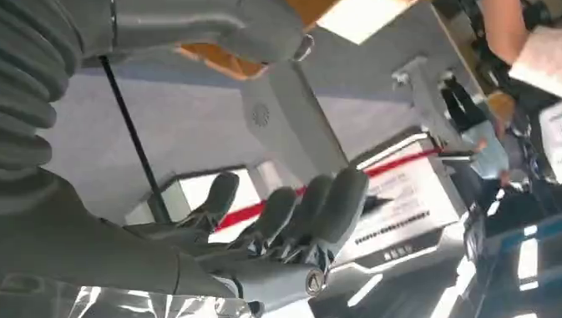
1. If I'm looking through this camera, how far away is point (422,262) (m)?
about 5.94 metres
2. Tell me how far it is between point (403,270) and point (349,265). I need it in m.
about 0.93 metres
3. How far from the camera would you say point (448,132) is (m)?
about 3.17 metres
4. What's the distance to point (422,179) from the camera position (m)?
about 5.90 metres
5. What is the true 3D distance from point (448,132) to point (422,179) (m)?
about 2.93 metres
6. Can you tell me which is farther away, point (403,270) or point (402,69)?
point (403,270)
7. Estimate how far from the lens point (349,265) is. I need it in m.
about 6.24 metres
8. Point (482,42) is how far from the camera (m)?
about 1.96 metres
